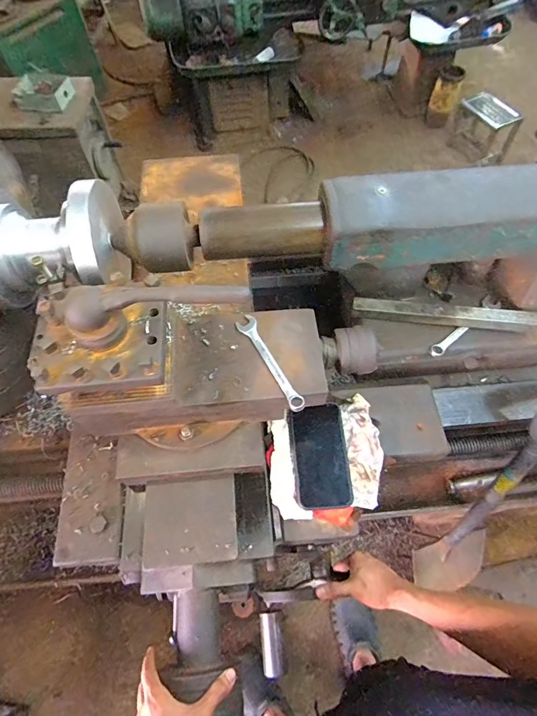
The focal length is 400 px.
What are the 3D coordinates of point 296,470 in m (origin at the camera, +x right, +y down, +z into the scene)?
(0.042, 0.170, 0.611)

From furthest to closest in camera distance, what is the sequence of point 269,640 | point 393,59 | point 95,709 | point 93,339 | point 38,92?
1. point 393,59
2. point 38,92
3. point 95,709
4. point 269,640
5. point 93,339

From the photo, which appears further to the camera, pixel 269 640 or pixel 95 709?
pixel 95 709

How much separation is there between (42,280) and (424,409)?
0.595 m

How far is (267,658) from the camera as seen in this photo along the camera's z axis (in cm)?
64.2

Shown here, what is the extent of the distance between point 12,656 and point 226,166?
4.904 feet

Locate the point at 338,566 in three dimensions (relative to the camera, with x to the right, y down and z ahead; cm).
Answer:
(11.9, 35.3, 68.5)

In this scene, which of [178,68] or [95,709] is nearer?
[95,709]

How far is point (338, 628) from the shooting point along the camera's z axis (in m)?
1.203

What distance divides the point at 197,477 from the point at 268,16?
2.378 meters

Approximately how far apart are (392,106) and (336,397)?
7.501 ft

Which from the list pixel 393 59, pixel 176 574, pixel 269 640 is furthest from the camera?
pixel 393 59

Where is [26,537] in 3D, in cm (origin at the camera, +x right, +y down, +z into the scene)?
(-60.9, 45.3, 102.0)

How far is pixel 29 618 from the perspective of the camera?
1.236 meters

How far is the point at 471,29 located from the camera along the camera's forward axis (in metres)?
2.071

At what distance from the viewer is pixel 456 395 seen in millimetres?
719

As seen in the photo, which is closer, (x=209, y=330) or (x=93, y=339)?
(x=93, y=339)

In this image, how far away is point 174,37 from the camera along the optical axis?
1.896m

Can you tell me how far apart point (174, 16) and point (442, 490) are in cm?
219.2

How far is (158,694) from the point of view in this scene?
0.462m

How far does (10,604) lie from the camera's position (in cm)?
125.6

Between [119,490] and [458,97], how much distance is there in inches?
97.44

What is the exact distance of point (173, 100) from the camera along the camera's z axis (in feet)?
7.475
